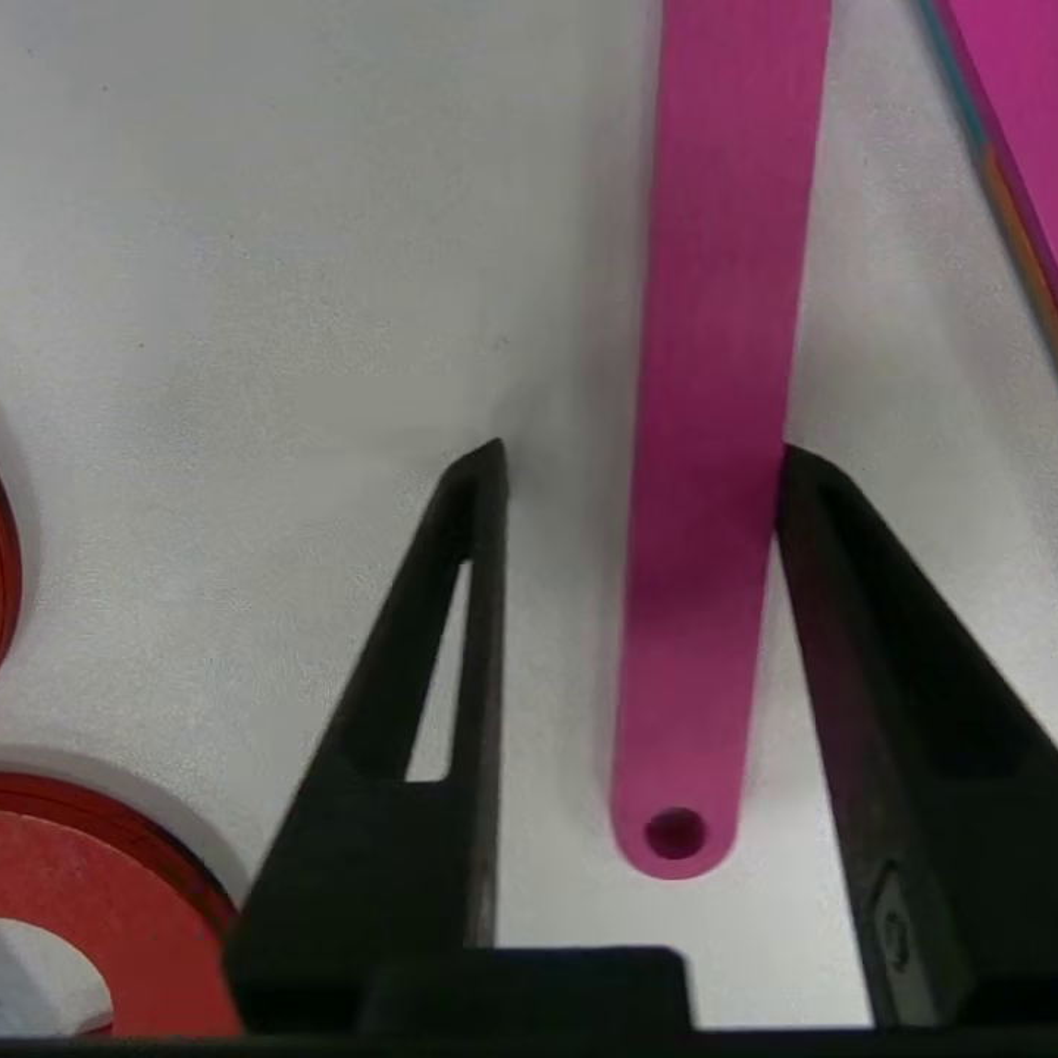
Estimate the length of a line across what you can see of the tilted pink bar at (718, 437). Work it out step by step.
Real size ~ 1.8 cm
Opposite edges: (635, 431), (783, 442)
Apparent size = sqrt((783 - 635)**2 + (442 - 431)**2) = 148 px
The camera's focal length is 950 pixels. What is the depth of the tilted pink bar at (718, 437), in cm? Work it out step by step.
Distance from the camera = focal length * real size / apparent size = 950 * 1.8 / 148 = 11.6 cm
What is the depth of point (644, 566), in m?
0.12
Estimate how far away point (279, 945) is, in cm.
6.4
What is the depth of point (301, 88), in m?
0.11
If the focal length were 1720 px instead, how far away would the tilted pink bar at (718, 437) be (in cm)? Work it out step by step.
Distance from the camera = focal length * real size / apparent size = 1720 * 1.8 / 148 = 20.9 cm
